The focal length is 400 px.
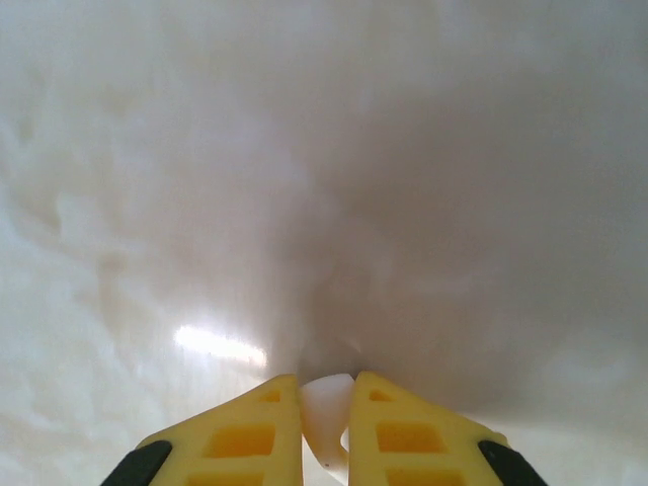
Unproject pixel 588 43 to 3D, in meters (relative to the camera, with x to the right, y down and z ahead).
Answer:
(0.045, -0.035, 0.067)

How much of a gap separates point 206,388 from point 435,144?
8.0 cm

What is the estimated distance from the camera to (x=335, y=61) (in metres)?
0.074

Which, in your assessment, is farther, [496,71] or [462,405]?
[462,405]

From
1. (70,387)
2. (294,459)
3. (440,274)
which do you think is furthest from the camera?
(70,387)

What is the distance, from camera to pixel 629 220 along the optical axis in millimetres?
74

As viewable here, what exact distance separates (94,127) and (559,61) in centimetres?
9.2

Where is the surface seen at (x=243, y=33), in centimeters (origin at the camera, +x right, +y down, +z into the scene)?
(-1.5, -4.0, 7.5)

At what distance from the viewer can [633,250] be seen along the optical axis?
7.5cm

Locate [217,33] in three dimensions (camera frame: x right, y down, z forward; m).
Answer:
(-0.021, -0.041, 0.076)

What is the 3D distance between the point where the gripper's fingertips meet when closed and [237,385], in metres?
0.023

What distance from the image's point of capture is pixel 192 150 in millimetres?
83

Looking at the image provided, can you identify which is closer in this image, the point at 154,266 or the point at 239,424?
the point at 239,424

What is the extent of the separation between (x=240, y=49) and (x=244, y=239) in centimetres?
3.8

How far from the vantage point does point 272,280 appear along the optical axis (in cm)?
9.0

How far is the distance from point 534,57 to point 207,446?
0.086m

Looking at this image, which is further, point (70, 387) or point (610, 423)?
point (70, 387)

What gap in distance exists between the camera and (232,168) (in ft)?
0.273

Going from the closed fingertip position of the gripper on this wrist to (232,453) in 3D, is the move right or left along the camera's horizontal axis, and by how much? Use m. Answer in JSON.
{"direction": "left", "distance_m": 0.017}

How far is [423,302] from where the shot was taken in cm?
8.5

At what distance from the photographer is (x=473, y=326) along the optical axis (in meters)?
0.085

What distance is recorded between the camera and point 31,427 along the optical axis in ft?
0.383

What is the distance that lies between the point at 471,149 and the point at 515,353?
4.5cm

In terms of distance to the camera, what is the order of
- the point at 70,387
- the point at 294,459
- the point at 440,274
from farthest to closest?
the point at 70,387 → the point at 440,274 → the point at 294,459

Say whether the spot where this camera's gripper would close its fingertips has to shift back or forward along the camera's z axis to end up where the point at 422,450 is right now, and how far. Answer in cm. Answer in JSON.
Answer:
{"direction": "back", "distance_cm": 2.1}

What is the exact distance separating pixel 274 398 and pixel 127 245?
49 millimetres

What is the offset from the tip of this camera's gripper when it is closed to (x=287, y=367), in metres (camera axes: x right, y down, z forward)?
(-0.010, -0.006, 0.003)
